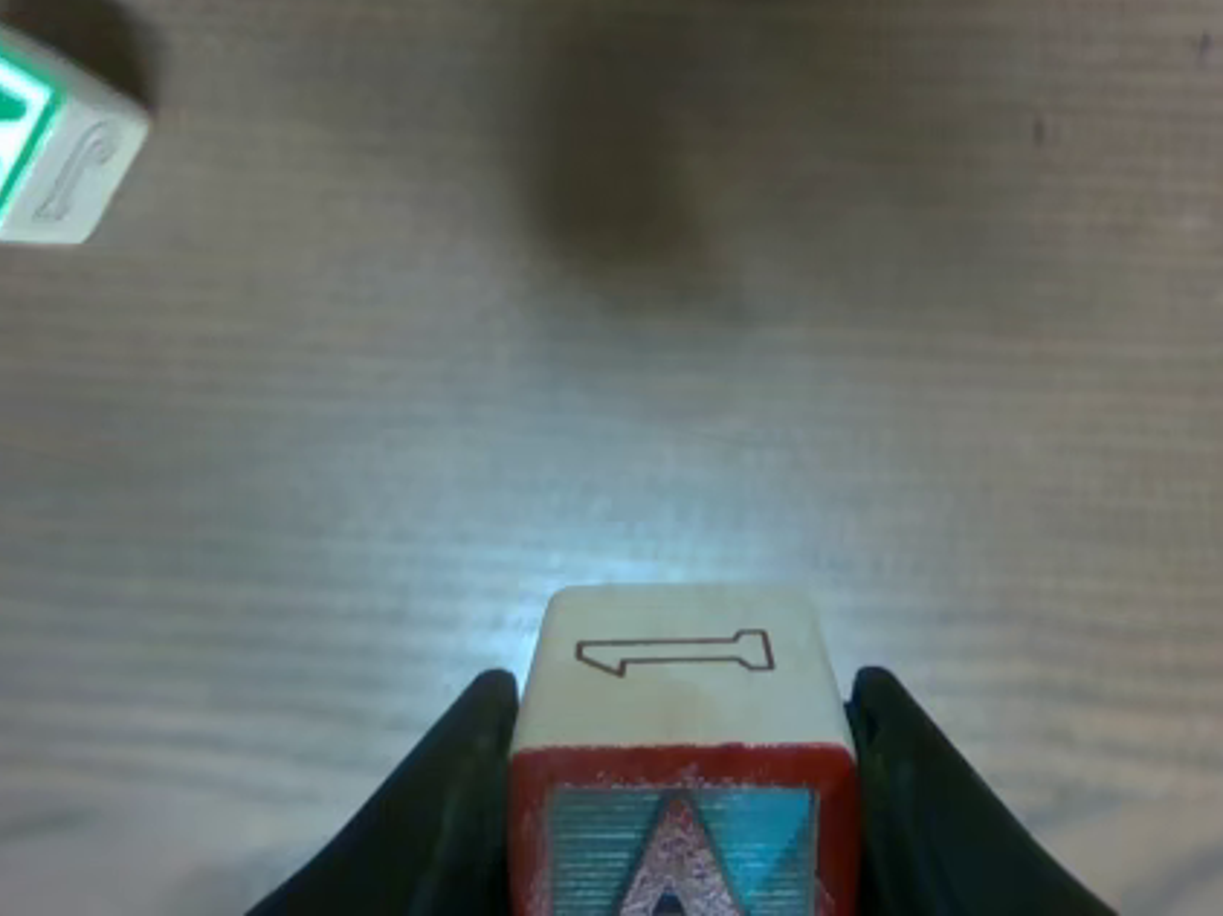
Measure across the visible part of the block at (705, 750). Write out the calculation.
Physical size ~ 2.8 cm
Endpoints: (511, 750), (853, 750)
Apparent size = 853 - 511 = 342 px
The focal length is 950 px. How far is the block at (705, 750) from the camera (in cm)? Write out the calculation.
Distance = focal length * physical size / apparent size = 950 * 2.8 / 342 = 7.8 cm
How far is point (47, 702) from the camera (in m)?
0.194
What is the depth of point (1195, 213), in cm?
19.6
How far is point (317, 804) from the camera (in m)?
0.200
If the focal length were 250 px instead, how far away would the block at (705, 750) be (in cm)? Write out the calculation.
Distance = focal length * physical size / apparent size = 250 * 2.8 / 342 = 2.0 cm
